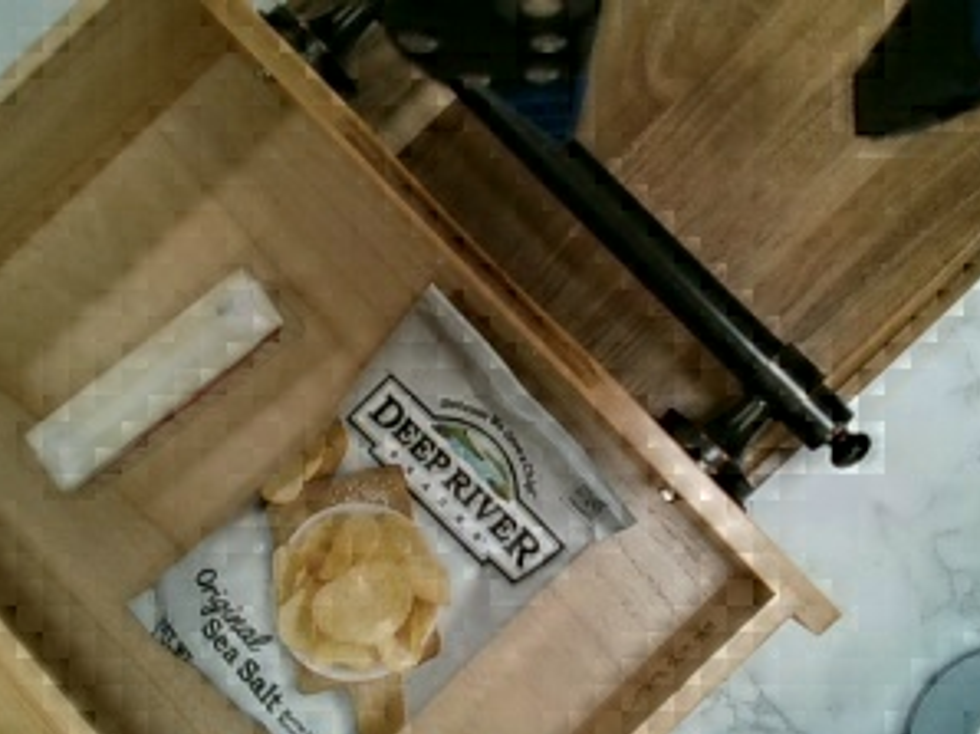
how wide would u say the small white bar is
0.029 m.

Tell me how long the small white bar is, end to end.
0.121 m.

How much distance separates the camera from the black bar handle?
0.392 m.

Compute the depth of the small white bar in camera coordinates.
0.431 m.

